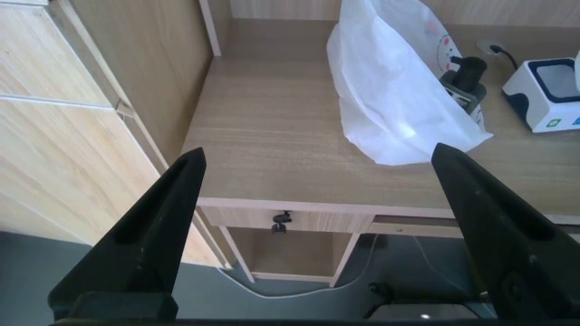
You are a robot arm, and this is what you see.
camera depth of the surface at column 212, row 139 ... 48 cm
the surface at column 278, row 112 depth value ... 52 cm
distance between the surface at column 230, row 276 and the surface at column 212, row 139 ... 70 cm
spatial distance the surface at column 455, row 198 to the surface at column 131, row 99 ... 40 cm
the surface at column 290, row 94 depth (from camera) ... 54 cm
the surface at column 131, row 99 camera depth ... 39 cm
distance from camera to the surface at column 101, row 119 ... 40 cm
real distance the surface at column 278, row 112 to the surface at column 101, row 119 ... 26 cm
